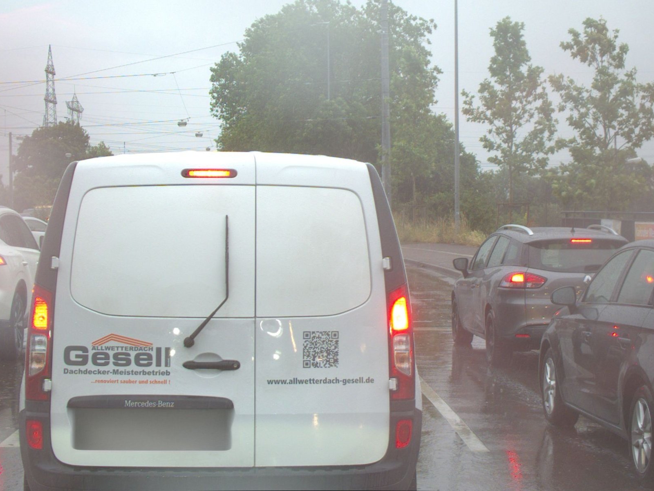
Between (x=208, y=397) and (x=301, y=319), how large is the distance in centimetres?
50

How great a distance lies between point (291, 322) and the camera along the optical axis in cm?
577

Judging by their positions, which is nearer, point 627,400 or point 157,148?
point 157,148

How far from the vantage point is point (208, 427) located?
226 inches

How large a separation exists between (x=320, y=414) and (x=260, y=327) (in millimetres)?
438

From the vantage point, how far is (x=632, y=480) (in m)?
7.72

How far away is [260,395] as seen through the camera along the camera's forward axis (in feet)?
18.9

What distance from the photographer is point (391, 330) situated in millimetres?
5845

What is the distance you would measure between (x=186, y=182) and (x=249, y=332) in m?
0.67

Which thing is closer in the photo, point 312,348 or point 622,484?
point 312,348

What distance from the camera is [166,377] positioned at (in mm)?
5713

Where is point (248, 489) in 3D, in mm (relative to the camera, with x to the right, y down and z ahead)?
(-319, 983, 5673)

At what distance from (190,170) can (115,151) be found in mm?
322

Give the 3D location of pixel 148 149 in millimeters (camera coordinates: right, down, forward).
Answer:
(-736, -396, 5782)

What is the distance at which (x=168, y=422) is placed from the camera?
5.76m

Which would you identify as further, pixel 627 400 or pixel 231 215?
pixel 627 400

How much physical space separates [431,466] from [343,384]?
497 millimetres

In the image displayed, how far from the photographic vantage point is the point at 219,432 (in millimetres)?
5742

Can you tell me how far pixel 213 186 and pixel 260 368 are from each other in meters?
1.03

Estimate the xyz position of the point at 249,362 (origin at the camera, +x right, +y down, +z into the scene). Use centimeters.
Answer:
(-32, 48, 575)

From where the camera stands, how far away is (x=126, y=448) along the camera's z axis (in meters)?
5.72
